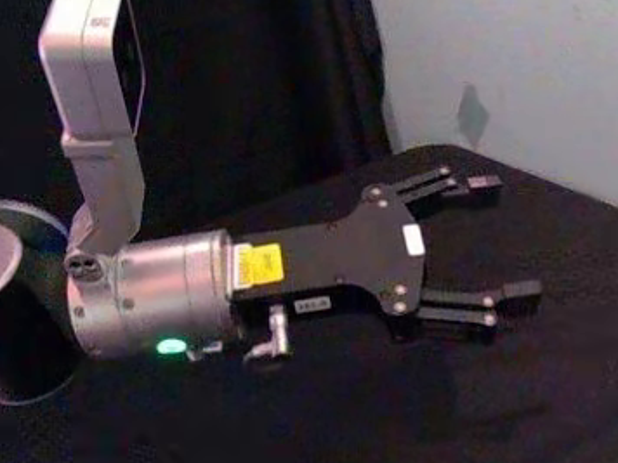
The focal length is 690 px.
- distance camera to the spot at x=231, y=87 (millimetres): 931
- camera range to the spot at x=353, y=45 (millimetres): 932
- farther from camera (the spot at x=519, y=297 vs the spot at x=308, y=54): spot at x=308, y=54
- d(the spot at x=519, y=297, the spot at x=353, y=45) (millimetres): 680
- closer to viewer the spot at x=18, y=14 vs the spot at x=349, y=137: spot at x=18, y=14
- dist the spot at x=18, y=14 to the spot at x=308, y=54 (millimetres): 342
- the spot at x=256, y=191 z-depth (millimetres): 984
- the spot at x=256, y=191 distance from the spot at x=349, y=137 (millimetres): 152
